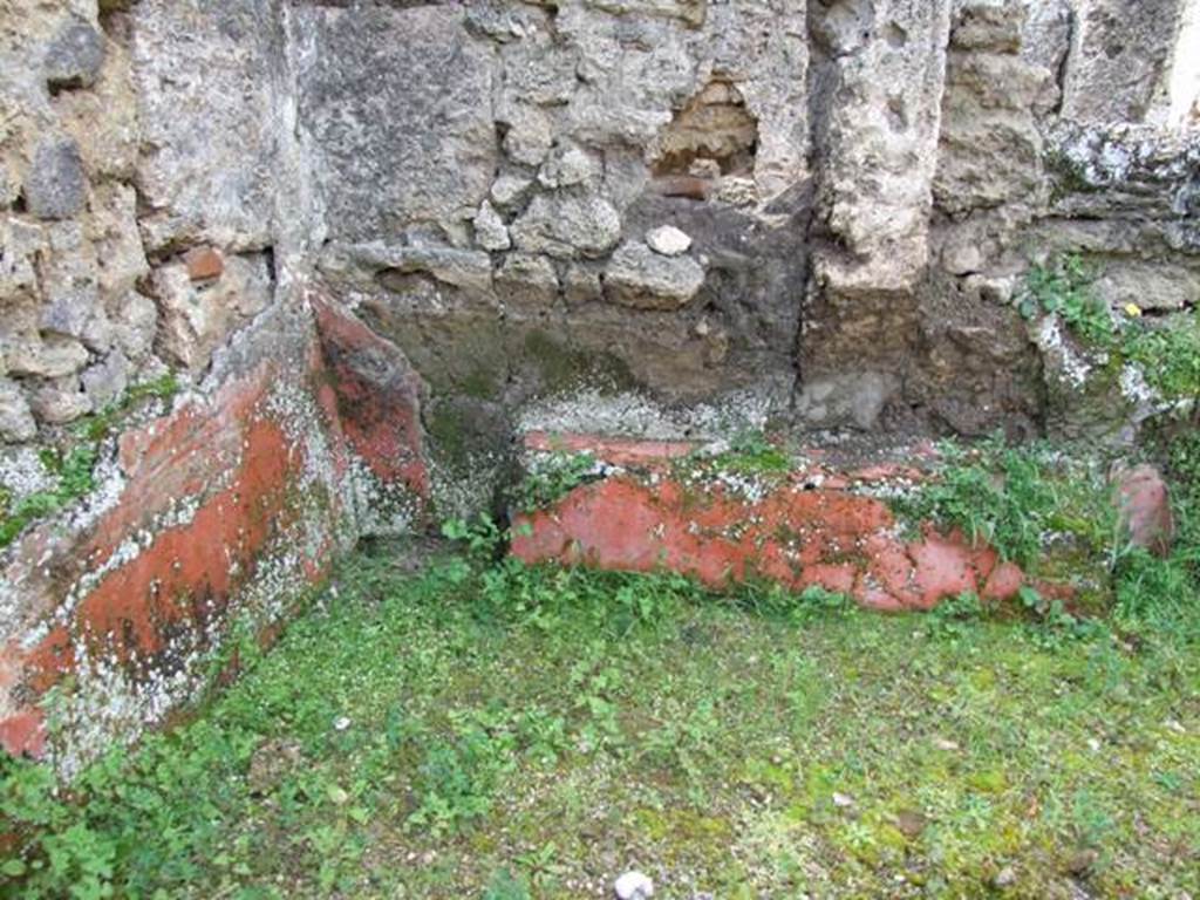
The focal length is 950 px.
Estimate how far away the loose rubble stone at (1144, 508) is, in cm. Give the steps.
Edges: (1138, 464), (1154, 552)
Physical size ≈ 24.3 cm
Size in pixels = √((1154 - 1138)² + (552 - 464)²) = 89 px
Distance = focal length × physical size / size in pixels = 950 × 24.3 / 89 = 259.4 cm
